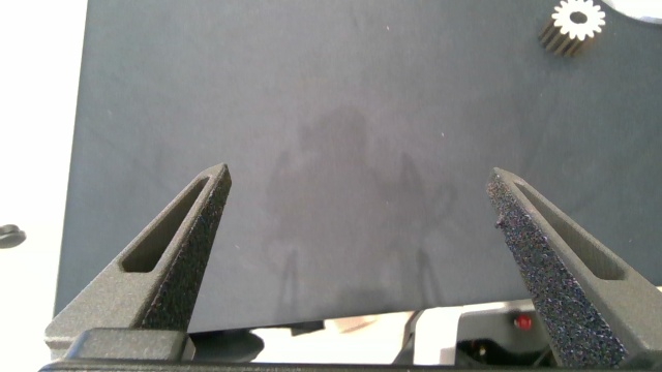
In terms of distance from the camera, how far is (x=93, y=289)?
0.071m

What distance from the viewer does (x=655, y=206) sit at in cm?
26.6

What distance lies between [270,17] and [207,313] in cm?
28.6

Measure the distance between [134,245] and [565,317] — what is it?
0.353ft

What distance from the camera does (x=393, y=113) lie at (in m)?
0.304

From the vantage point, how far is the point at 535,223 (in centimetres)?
9.4

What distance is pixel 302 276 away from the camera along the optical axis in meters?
0.273

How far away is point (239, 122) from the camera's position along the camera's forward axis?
312 mm

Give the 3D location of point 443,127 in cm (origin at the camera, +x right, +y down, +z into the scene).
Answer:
(10.0, -5.1, 29.7)

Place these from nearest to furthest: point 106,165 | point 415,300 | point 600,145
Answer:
point 415,300 → point 600,145 → point 106,165

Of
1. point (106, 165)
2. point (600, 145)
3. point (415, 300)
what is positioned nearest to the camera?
point (415, 300)

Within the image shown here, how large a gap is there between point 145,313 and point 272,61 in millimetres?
298

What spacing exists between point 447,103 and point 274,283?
0.217 metres

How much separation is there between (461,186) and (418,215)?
45 millimetres

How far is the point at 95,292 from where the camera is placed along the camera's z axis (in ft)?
0.229

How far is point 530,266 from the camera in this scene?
0.320 ft

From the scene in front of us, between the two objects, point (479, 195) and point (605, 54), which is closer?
point (479, 195)

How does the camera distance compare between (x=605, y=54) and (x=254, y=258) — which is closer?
(x=254, y=258)

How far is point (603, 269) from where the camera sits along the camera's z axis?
8.3cm

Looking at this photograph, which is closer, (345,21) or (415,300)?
(415,300)

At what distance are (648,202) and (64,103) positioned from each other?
534 millimetres

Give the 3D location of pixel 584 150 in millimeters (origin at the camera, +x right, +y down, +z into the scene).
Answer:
(216, -30, 282)

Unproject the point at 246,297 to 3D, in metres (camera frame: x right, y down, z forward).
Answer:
(-0.068, 0.090, 0.271)
